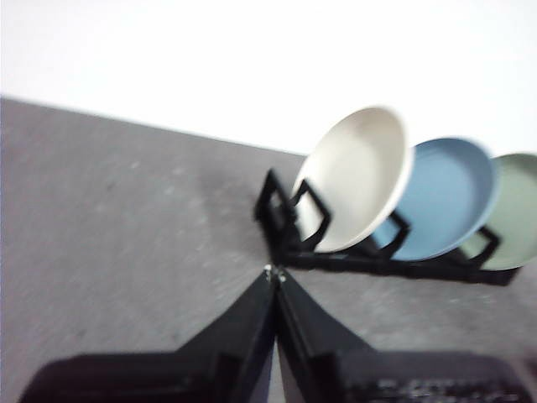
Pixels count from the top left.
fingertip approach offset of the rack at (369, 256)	0.349m
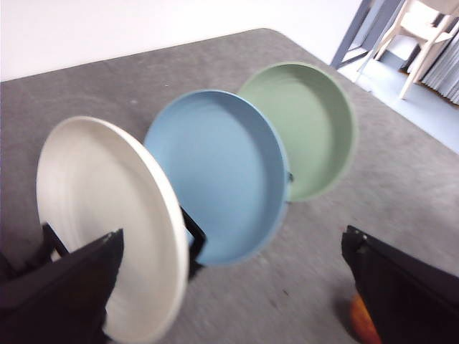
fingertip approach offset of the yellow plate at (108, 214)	0.187m
